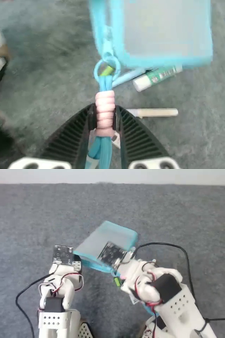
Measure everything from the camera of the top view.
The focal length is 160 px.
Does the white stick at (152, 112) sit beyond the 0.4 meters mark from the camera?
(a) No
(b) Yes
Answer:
a
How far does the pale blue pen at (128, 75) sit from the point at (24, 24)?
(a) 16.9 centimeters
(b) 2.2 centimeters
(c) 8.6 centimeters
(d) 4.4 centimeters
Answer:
a
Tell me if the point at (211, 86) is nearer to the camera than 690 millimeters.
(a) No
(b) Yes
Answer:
b
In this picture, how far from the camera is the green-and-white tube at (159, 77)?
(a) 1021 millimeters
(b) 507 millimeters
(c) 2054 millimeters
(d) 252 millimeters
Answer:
d
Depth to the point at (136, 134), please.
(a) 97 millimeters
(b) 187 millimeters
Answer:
a
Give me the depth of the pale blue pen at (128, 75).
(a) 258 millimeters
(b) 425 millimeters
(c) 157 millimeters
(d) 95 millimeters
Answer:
a
